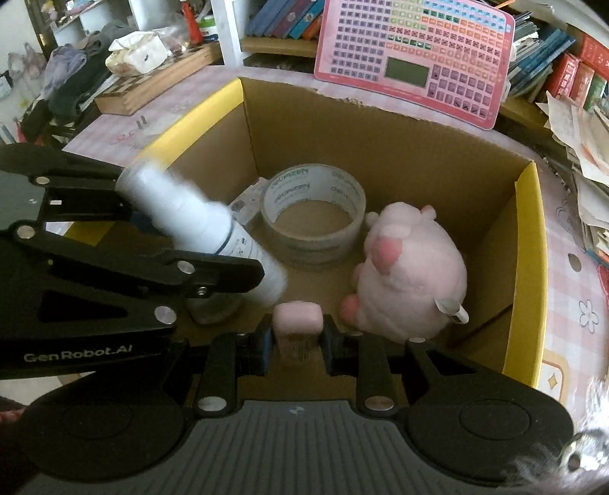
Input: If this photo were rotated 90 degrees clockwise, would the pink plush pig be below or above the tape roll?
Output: below
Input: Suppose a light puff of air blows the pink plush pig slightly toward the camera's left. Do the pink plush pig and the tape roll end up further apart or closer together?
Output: closer together
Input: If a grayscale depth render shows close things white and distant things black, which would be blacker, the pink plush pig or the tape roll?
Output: the tape roll
